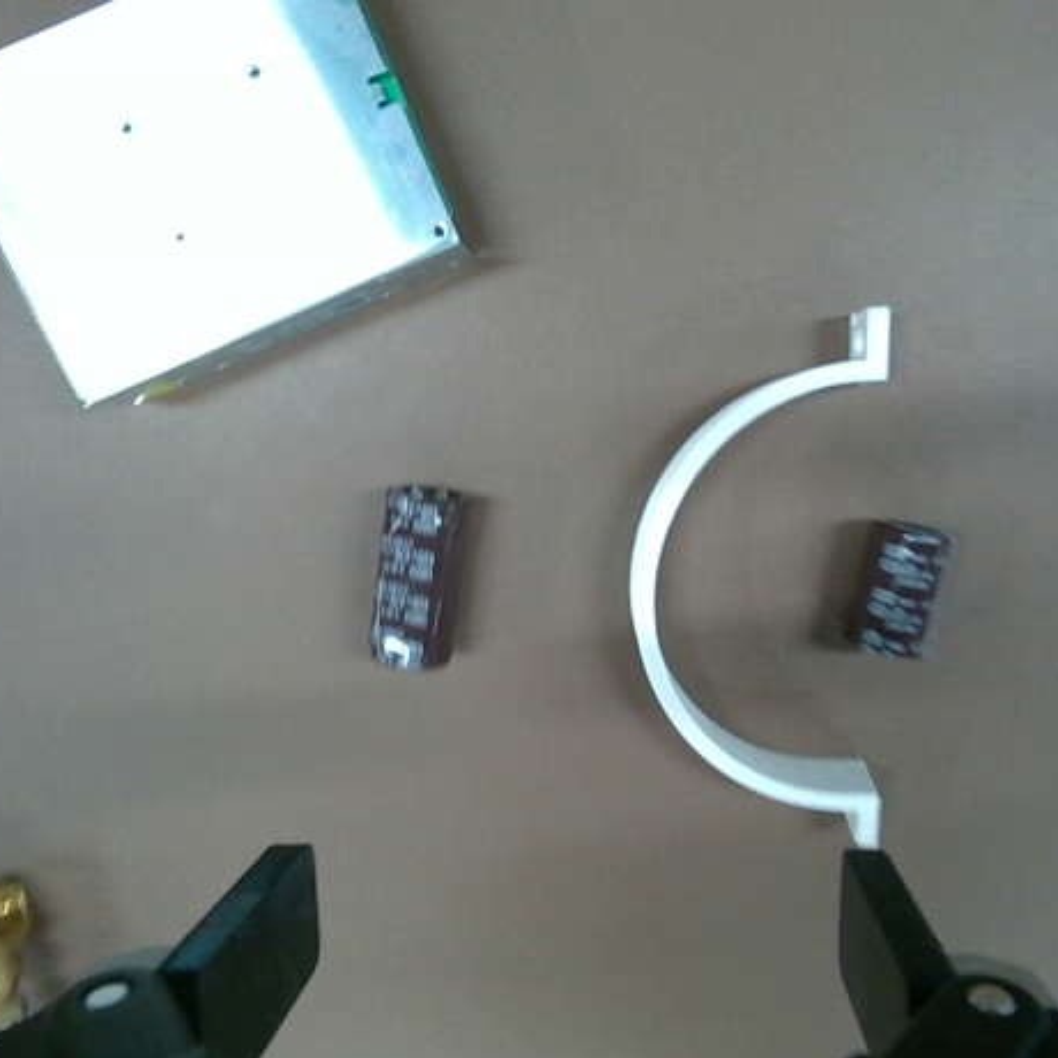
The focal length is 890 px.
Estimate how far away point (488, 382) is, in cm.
32.2
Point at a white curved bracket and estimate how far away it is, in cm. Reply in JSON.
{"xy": [819, 783], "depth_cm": 34.0}
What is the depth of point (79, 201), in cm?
26.6
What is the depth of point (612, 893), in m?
0.36
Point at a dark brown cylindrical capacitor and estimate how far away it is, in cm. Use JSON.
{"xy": [422, 564], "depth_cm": 30.6}
